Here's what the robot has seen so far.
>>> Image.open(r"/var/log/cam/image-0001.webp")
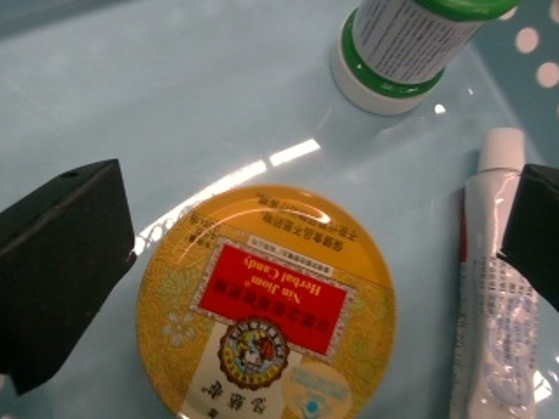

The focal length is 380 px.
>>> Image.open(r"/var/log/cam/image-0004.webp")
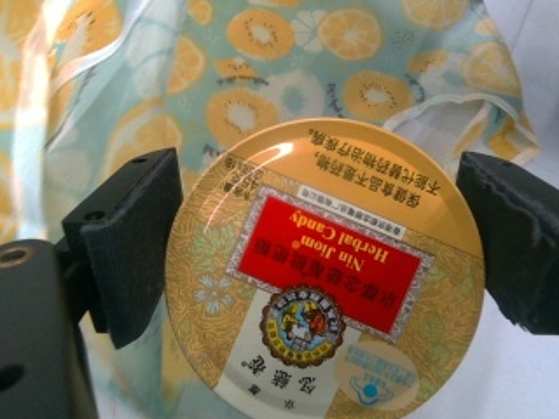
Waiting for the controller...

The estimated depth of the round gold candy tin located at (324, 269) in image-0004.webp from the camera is 0.07 meters.
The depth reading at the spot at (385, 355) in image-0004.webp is 0.07 meters.
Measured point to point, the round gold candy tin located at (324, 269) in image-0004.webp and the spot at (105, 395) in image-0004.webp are 0.15 meters apart.
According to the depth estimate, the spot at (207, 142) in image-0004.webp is 0.23 meters from the camera.
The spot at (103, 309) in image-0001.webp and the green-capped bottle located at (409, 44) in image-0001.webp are 0.12 meters apart.
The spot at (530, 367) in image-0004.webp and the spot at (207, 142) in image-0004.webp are 0.22 meters apart.
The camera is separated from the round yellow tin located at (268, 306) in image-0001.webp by 0.10 meters.
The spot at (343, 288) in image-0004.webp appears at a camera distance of 0.07 meters.
